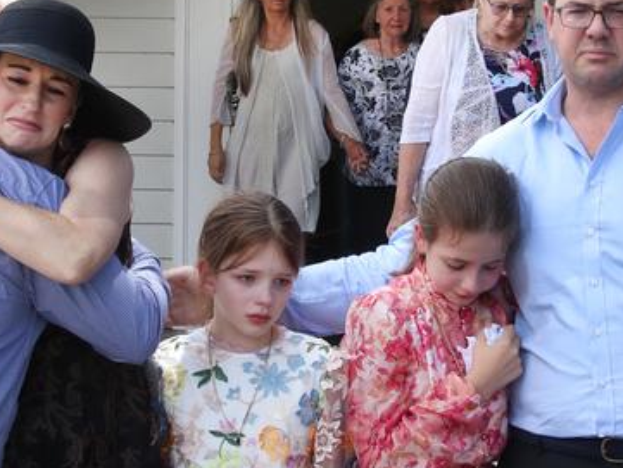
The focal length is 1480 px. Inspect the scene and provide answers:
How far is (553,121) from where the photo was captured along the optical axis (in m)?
2.89

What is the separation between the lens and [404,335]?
2.86 m

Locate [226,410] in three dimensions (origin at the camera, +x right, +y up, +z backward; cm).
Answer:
(-17, -35, -293)

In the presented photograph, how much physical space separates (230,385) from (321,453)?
0.74 feet

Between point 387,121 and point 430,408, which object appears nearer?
point 430,408

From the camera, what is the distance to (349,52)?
23.5 feet

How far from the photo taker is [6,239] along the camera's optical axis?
2.45 m

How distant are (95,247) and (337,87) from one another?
15.1ft

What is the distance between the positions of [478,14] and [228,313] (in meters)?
2.92

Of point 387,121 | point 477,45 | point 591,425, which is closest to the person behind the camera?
point 591,425

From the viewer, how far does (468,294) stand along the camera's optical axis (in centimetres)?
286

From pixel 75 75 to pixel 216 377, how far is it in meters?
0.71

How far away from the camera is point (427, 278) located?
2.93 m

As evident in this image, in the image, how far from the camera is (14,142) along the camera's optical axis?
2.64 m

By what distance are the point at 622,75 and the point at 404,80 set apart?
4.29 meters

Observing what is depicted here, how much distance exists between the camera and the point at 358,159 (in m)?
6.93

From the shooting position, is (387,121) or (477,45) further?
(387,121)

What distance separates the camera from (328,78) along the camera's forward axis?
7.04 metres

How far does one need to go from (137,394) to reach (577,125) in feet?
3.26

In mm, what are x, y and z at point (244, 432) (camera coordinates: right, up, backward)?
(-132, -389, -2904)

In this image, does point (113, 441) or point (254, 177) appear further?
point (254, 177)

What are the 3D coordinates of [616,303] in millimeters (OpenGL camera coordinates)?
(563, -127, -2722)

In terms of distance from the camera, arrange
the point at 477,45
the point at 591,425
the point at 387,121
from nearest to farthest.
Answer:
1. the point at 591,425
2. the point at 477,45
3. the point at 387,121
